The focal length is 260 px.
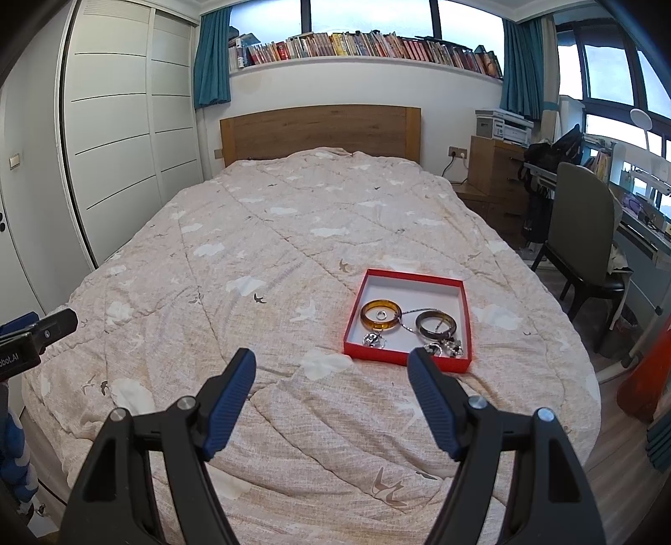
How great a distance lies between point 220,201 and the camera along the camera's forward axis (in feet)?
3.605

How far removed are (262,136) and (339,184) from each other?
1.006 metres

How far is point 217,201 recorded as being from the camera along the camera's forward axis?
43.23 inches

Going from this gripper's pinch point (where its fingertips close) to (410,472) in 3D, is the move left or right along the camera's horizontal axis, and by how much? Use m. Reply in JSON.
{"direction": "right", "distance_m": 0.090}

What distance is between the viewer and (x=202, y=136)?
176.2cm

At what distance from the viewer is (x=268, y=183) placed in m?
1.285

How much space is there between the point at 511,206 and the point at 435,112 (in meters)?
0.917

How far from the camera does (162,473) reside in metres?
0.217

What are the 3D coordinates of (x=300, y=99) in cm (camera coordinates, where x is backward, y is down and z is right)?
(-159.6, -139.5, -24.6)

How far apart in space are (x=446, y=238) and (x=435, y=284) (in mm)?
285

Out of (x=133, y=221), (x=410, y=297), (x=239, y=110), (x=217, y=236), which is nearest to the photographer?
(x=410, y=297)

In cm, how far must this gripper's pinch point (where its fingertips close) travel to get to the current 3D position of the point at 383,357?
26.9

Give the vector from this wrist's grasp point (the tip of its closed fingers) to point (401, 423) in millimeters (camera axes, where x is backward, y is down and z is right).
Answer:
(-159, 143, 88)

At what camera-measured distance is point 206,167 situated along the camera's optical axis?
1925mm

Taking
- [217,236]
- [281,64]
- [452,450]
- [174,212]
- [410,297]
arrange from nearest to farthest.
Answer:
[452,450] → [410,297] → [217,236] → [174,212] → [281,64]

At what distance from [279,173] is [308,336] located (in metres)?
1.247

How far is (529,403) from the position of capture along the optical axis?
0.890ft

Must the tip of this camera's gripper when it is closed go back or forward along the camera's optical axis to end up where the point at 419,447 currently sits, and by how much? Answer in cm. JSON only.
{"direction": "forward", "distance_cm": 13.1}

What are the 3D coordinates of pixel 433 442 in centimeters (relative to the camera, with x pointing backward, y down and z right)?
(-26.1, 20.1, 12.8)

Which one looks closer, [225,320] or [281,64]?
[225,320]

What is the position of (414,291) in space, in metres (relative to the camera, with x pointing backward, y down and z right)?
(-0.520, 0.019, 0.172)

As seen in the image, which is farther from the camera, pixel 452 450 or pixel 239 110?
pixel 239 110

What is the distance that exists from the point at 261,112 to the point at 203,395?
2.116 m

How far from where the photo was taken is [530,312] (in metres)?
0.431

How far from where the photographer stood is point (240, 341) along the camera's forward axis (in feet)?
1.385

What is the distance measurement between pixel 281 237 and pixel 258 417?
558 mm

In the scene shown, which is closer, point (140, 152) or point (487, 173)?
point (140, 152)
